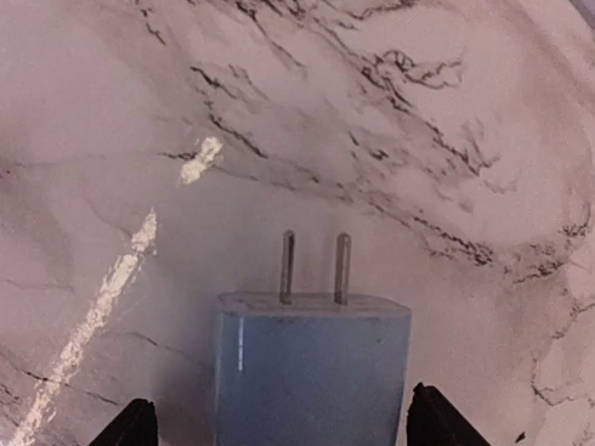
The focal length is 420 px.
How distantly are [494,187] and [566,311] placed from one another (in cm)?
5.8

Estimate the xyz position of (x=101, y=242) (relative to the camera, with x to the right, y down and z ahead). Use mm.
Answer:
(-47, 5, 94)

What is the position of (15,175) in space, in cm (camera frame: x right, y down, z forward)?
(-7.0, -1.1, 8.8)

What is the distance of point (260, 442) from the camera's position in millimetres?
77

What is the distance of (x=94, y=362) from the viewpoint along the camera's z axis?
93mm

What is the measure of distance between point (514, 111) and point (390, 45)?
0.161 feet

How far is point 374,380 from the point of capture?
0.264 feet

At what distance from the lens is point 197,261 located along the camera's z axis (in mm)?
99

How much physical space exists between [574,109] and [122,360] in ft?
0.57

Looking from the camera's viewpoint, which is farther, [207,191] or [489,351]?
[489,351]

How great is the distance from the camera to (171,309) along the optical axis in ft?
0.32

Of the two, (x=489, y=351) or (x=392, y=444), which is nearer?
(x=392, y=444)

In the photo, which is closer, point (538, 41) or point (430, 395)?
point (430, 395)

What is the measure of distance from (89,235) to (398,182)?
82 mm

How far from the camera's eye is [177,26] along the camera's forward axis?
0.10 metres

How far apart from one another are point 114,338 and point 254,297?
37 millimetres

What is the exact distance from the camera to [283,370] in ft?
0.25

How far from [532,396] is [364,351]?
0.09 metres

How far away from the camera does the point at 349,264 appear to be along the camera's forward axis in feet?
0.36

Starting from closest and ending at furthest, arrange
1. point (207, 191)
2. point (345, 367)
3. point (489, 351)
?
point (345, 367) → point (207, 191) → point (489, 351)

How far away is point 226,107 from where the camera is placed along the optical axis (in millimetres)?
101

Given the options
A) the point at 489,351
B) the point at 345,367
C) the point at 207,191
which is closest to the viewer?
the point at 345,367

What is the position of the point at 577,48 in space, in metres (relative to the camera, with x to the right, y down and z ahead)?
(0.116, -0.070, 0.135)
